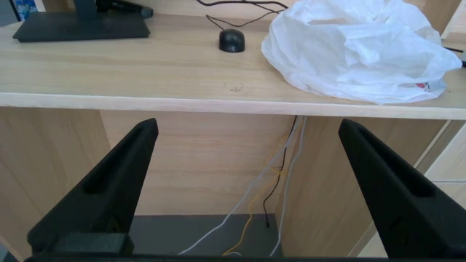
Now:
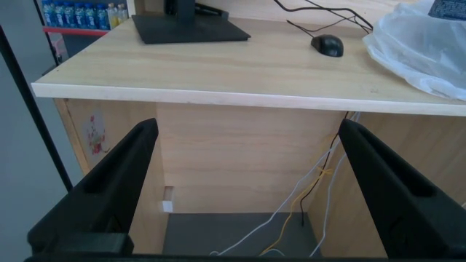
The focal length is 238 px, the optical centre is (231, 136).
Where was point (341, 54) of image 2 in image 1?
[241, 50]
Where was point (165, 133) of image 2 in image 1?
[111, 133]
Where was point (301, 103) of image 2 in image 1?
[133, 105]
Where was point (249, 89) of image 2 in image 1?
[79, 90]
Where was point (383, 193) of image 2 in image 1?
on the gripper
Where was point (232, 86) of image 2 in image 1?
[63, 88]
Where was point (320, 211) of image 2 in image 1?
[281, 213]
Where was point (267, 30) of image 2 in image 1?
[186, 26]
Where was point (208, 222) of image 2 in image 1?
[168, 222]
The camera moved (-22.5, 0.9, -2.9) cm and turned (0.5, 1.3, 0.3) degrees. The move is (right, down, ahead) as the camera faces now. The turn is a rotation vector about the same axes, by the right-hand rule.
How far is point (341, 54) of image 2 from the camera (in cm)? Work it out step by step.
In image 1: (241, 50)
Lens distortion: small
With the camera's turn undone = (241, 50) rotated by (-0.5, -1.3, -0.3) degrees = (235, 52)
Shift in x = 235 − 341 = -106 px
Pixels from centre = 235 − 231 = 4 px
Depth = (focal length × move right − pixels from centre × move ahead) ÷ shift = (238 × (-22.5) − 4 × (-2.9)) ÷ (-106) = (-5355 − (-11.6)) ÷ (-106) = -5343.4 ÷ (-106) = 50.4 cm
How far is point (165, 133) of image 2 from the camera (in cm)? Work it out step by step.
In image 1: (111, 133)
Lens distortion: small
With the camera's turn undone = (111, 133) rotated by (-0.5, -1.3, -0.3) degrees = (104, 136)
Shift in x = 104 − 165 = -61 px
Pixels from centre = 104 − 231 = -127 px
Depth = (focal length × move right − pixels from centre × move ahead) ÷ shift = (238 × (-22.5) − (-127) × (-2.9)) ÷ (-61) = (-5355 − 368.3) ÷ (-61) = -5723.3 ÷ (-61) = 93.8 cm
